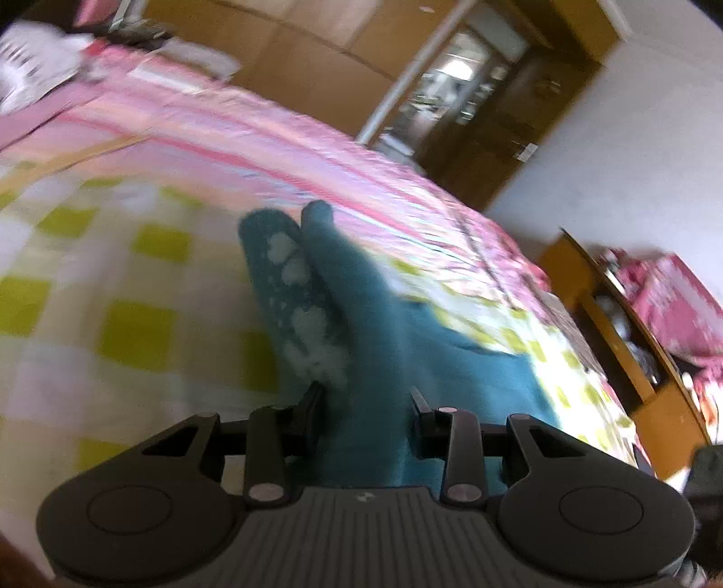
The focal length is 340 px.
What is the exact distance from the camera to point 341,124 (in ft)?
6.251

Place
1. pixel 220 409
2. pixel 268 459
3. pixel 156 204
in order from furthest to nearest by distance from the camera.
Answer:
pixel 156 204 → pixel 220 409 → pixel 268 459

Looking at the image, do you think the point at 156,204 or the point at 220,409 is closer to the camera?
the point at 220,409

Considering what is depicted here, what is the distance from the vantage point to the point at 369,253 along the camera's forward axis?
0.473 meters

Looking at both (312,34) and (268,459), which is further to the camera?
(312,34)

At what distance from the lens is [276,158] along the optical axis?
0.561 m

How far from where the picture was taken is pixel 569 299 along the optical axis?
4.766ft

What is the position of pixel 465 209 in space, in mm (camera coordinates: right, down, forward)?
(394, -403, 1230)

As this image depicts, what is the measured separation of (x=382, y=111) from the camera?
2.093 m

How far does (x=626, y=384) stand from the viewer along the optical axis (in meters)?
1.108

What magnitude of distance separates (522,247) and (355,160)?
5.747 ft

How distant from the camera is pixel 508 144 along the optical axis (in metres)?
2.250

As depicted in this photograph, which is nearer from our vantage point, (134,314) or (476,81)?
(134,314)

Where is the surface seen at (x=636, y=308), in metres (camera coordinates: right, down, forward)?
(1.420, -0.024, 1.334)

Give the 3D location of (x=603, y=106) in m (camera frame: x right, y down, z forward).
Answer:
(1.712, -1.478, 1.610)

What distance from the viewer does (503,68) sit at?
3.077 m

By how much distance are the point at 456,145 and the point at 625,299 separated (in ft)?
7.477

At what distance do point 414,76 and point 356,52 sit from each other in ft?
2.703

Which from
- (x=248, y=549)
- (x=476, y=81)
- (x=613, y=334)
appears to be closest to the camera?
(x=248, y=549)

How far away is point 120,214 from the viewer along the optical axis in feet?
0.824

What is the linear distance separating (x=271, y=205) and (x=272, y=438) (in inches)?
16.05

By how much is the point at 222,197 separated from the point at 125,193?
131 millimetres

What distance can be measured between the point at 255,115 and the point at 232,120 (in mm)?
129
